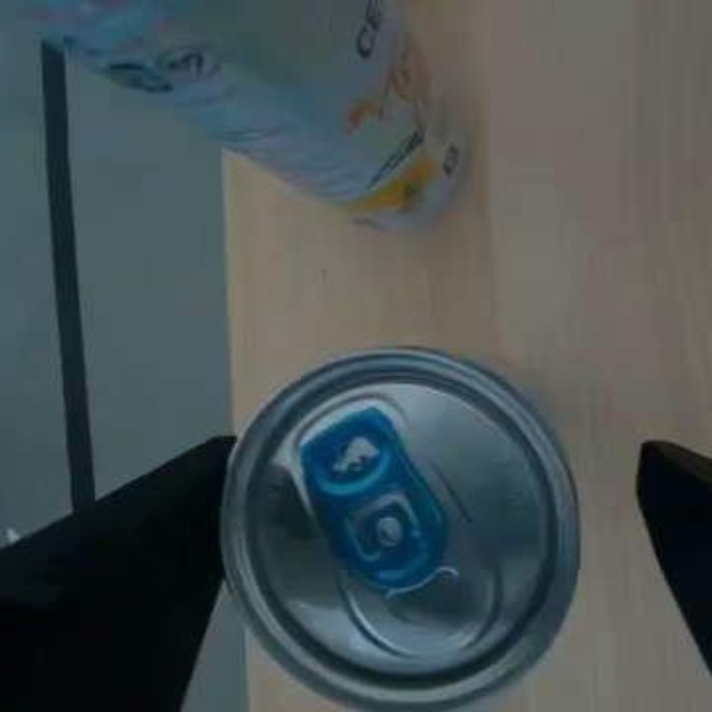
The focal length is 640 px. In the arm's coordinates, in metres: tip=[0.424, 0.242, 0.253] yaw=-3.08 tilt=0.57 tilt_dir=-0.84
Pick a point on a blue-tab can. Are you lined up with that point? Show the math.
Blue-tab can: at (402, 525)
Spot straight below the gripper: (459, 474)
Offset right in the picture ≈ -0.002 m
Offset up in the picture ≈ -0.006 m
Picture right, in the arm's axes = (cos(yaw), sin(yaw)) = (cos(-3.08), sin(-3.08)) = (-0.998, -0.062)
Picture up, in the arm's axes = (-sin(yaw), cos(yaw)) = (0.062, -0.998)
Move = offset right · picture right + offset up · picture up = -0.002 · (-0.998, -0.062) + (-0.006) · (0.062, -0.998) = (0.002, 0.006) m
Goal = tip + move = (0.424, 0.242) + (0.002, 0.006) = (0.426, 0.248) m
Length of the move = √(0.002² + 0.006²) = 0.006 m
Lined up (within 0.02 m)? 0.006 < 0.02, so yes
